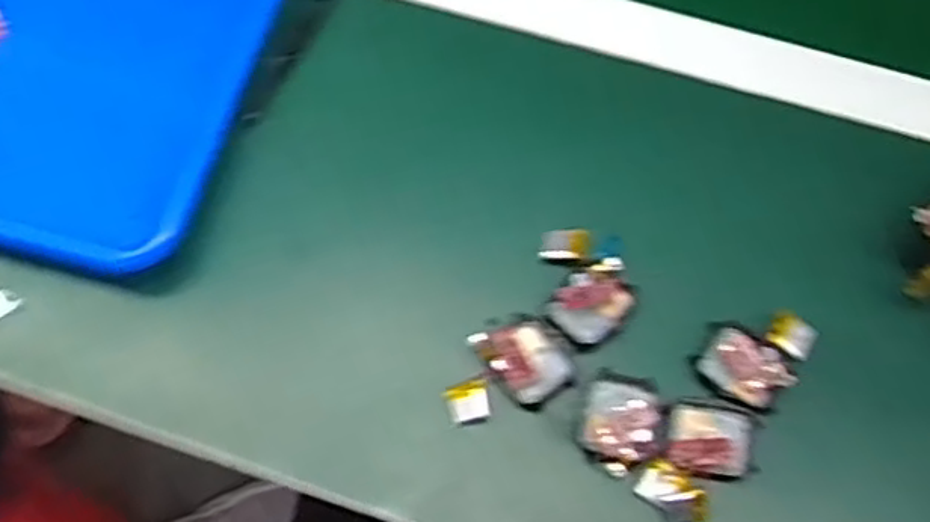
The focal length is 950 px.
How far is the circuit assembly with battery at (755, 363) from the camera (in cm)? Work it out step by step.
Edge pixels: (706, 339), (798, 380)
Physical size ≈ 5.3 cm
Size in pixels = √((798 - 706)² + (380 - 339)²) = 101 px
Distance from the camera = focal length × physical size / size in pixels = 950 × 5.3 / 101 = 49.9 cm
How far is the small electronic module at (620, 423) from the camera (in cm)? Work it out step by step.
Edge pixels: (634, 377), (610, 476)
Physical size ≈ 5.2 cm
Size in pixels = √((634 - 610)² + (476 - 377)²) = 102 px
Distance from the camera = focal length × physical size / size in pixels = 950 × 5.2 / 102 = 48.4 cm
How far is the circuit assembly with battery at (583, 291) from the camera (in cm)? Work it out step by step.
Edge pixels: (586, 229), (586, 350)
Physical size ≈ 6.6 cm
Size in pixels = 350 - 229 = 121 px
Distance from the camera = focal length × physical size / size in pixels = 950 × 6.6 / 121 = 51.8 cm
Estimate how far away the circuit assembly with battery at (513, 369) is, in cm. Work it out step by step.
Edge pixels: (443, 395), (569, 347)
Physical size ≈ 7.1 cm
Size in pixels = √((569 - 443)² + (395 - 347)²) = 135 px
Distance from the camera = focal length × physical size / size in pixels = 950 × 7.1 / 135 = 50.0 cm
